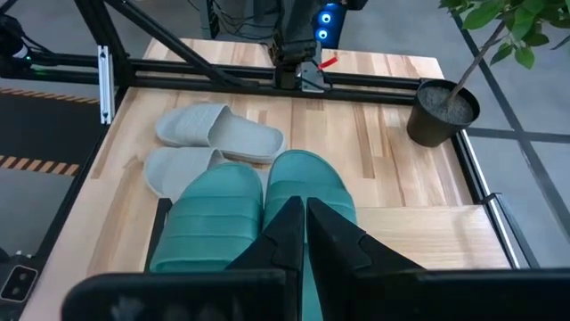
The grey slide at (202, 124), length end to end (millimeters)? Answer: 257 millimeters.
